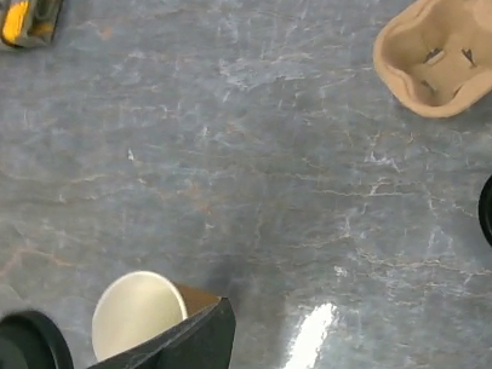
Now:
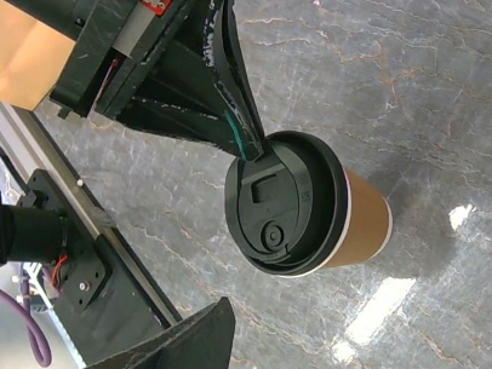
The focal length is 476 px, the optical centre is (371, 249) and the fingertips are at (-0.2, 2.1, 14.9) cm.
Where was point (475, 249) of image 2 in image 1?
[301, 319]
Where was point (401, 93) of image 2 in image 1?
[216, 215]
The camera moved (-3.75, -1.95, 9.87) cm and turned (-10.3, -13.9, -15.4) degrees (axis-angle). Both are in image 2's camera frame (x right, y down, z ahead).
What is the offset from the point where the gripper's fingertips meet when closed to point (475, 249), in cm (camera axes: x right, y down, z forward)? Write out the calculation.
In image 1: (301, 319)
Lens distortion: small
With the camera's turn undone = (301, 319) rotated by (10.3, 13.9, 15.4) degrees = (412, 228)
Parallax in x = 412 - 475 = -63 px
Pixels from centre = 412 - 371 = 41 px
Depth = (focal length * move right - pixels from centre * move ahead) / parallax = (476 * (-3.75) - 41 * 9.87) / (-63) = (-1785 - 404.67) / (-63) = -2189.67 / (-63) = 34.8 cm
Right of the camera = (x - centre x) * depth / focal length = (475 - 371) * 34.8 / 476 = 7.6 cm
Down from the camera = (y - centre y) * depth / focal length = (249 - 249) * 34.8 / 476 = 0.0 cm
Offset = (right, down, depth) - fingertips = (7.6, 0.0, 34.8) - (-0.2, 2.1, 14.9) = (7.8, -2.1, 19.9) cm
Between the fingers? no
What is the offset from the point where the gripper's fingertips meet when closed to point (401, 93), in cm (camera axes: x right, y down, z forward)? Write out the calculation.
In image 1: (216, 215)
Lens distortion: small
With the camera's turn undone = (216, 215) rotated by (10.3, 13.9, 15.4) degrees = (358, 106)
Parallax in x = 358 - 401 = -43 px
Pixels from centre = 358 - 371 = -13 px
Depth = (focal length * move right - pixels from centre * move ahead) / parallax = (476 * (-3.75) - (-13) * 9.87) / (-43) = (-1785 - (-128.31)) / (-43) = -1656.69 / (-43) = 38.5 cm
Right of the camera = (x - centre x) * depth / focal length = (401 - 371) * 38.5 / 476 = 2.4 cm
Down from the camera = (y - centre y) * depth / focal length = (93 - 249) * 38.5 / 476 = -12.6 cm
Offset = (right, down, depth) - fingertips = (2.4, -12.6, 38.5) - (-0.2, 2.1, 14.9) = (2.6, -14.7, 23.6) cm
Between the fingers? no
